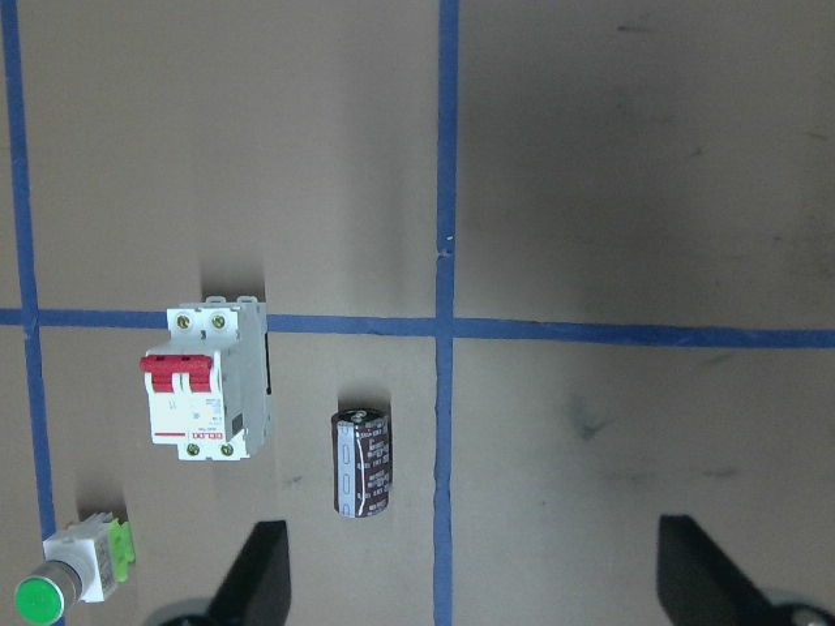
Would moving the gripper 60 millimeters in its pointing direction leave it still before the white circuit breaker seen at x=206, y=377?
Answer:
Yes.
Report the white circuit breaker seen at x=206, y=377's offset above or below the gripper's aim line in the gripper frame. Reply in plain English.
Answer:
16 millimeters up relative to the gripper axis.
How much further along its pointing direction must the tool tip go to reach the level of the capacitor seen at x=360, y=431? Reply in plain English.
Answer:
I'd say 153 millimeters.
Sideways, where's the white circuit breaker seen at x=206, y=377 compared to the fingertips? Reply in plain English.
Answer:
It comes to 111 millimeters left.
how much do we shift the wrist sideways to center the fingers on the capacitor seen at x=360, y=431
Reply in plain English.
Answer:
Best guess: 44 millimeters left.
